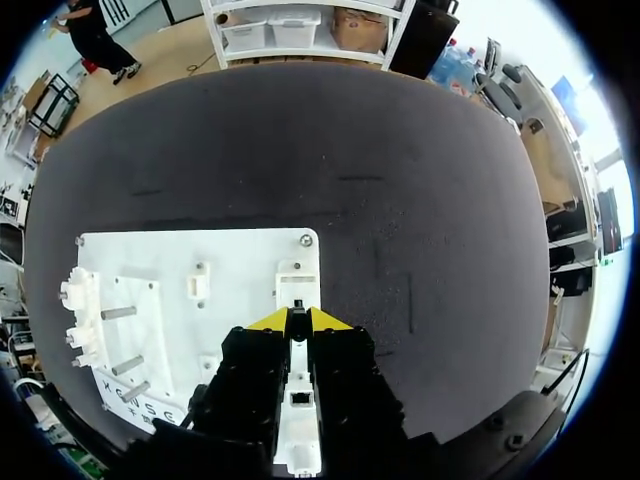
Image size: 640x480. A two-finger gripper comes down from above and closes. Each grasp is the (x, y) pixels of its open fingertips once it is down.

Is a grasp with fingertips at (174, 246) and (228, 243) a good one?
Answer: No

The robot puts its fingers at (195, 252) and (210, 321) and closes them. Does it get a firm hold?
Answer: Yes

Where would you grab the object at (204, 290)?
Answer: [[182, 283], [219, 287]]

